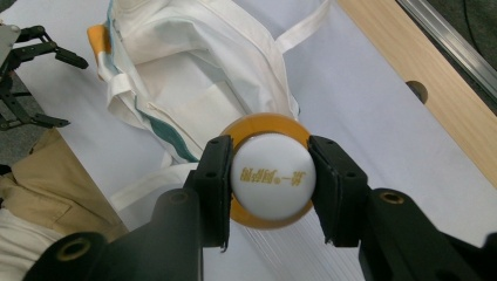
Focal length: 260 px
Ignore everything else; how wide is the white cap located at (273, 171)? In cm, please. Round it.

The real width of the white cap located at (273, 171) is roughly 3 cm.

What is the depth value of the white cap located at (273, 171)? In cm, please. Round it.

Measured from the camera, the white cap located at (273, 171) is 9 cm away.

